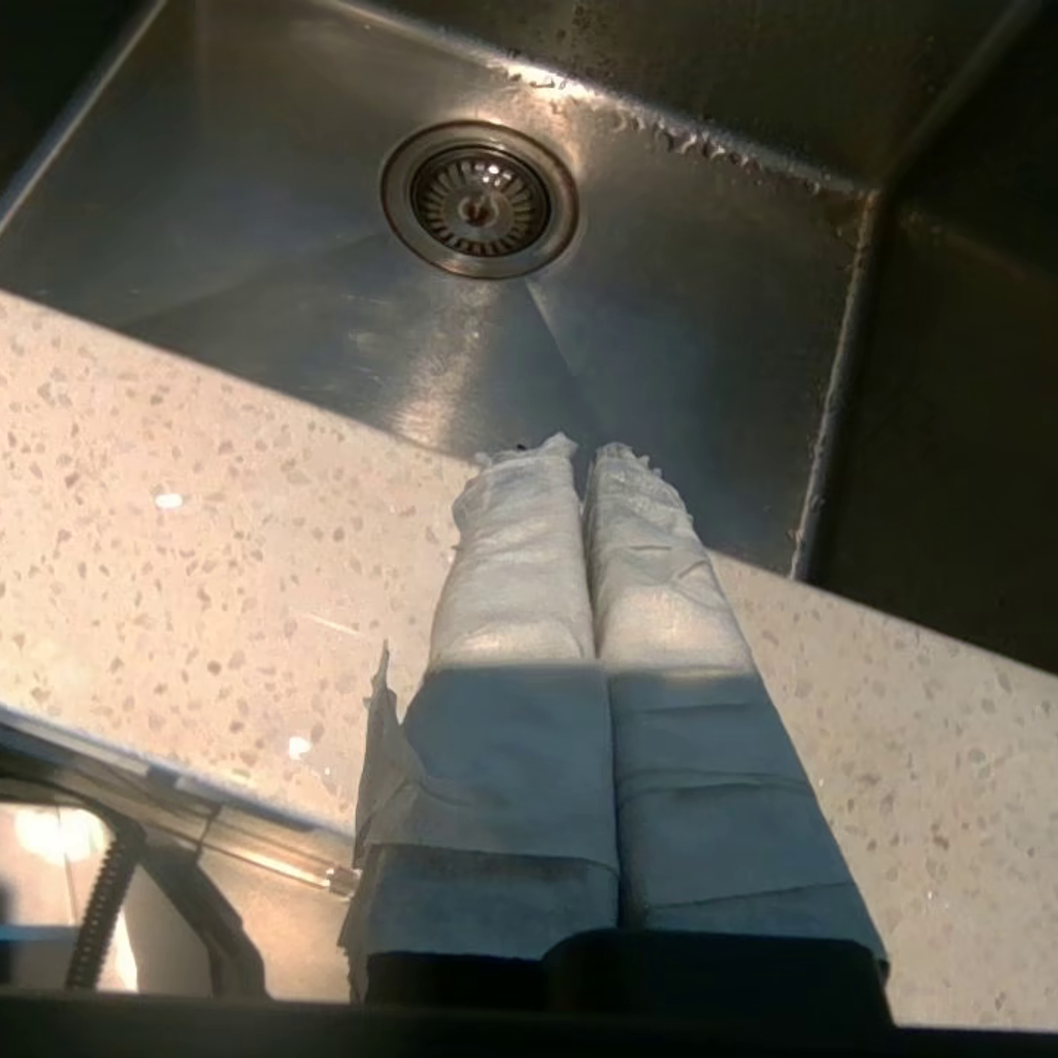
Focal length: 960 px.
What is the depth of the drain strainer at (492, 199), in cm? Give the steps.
Actual size: about 11.5 cm
Edges: (384, 199), (573, 199)
Size in pixels = 573 - 384 = 189 px
Distance from the camera = focal length * actual size / size in pixels = 960 * 11.5 / 189 = 58.4 cm
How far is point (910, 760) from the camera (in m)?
0.233
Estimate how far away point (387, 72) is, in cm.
60.3
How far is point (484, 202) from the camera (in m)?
0.575
